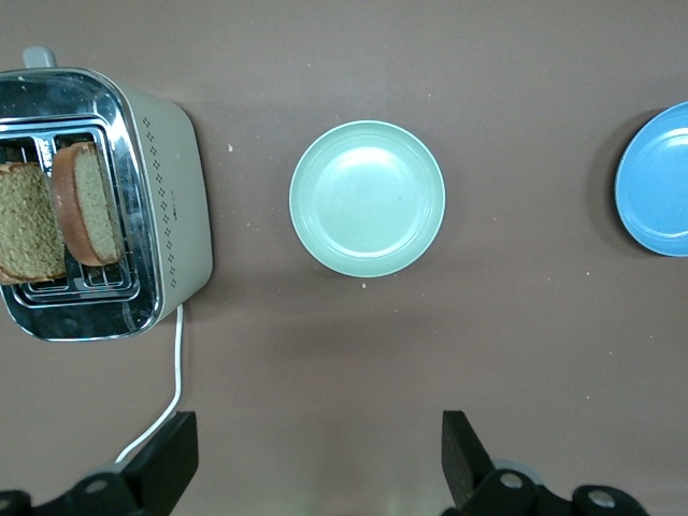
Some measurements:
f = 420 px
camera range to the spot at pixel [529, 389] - 61.5 cm
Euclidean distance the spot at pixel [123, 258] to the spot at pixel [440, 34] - 44.6 cm
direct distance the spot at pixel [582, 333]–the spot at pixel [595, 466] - 22.4 cm
